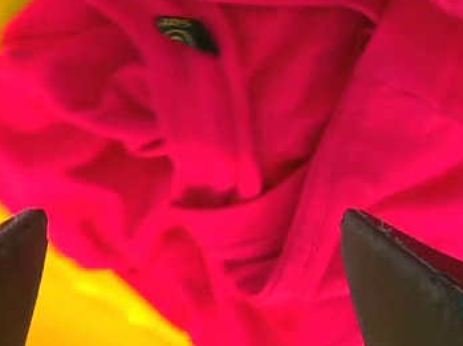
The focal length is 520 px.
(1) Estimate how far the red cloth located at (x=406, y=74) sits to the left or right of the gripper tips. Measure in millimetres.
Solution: 64 millimetres right
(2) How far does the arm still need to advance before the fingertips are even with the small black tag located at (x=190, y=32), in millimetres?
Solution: 60 millimetres
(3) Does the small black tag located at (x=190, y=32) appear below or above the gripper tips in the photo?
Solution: above
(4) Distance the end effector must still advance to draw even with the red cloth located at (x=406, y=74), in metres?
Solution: 0.037 metres
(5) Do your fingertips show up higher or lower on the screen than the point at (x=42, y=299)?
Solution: higher
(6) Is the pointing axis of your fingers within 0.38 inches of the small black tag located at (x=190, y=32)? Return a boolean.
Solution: false
